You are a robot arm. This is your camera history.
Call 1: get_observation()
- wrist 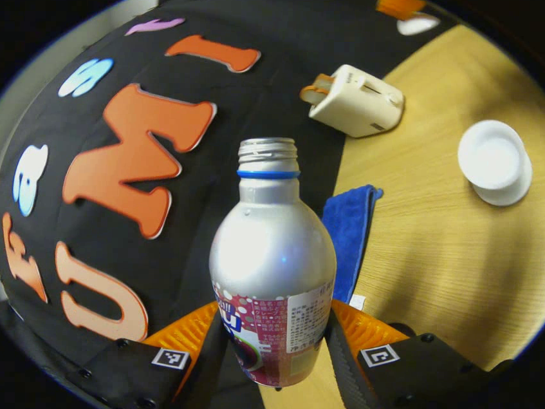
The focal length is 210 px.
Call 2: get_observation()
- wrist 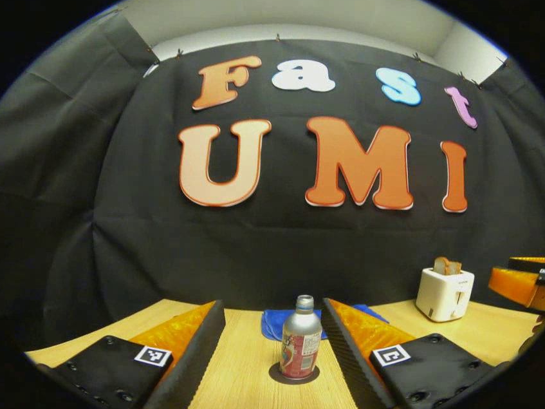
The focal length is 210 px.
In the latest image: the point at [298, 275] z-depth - 53.8 cm
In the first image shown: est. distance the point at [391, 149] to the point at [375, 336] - 38.4 cm
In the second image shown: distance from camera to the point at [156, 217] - 54.6 cm
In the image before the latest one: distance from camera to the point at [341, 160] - 50.3 cm
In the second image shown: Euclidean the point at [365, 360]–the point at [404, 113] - 80.7 cm
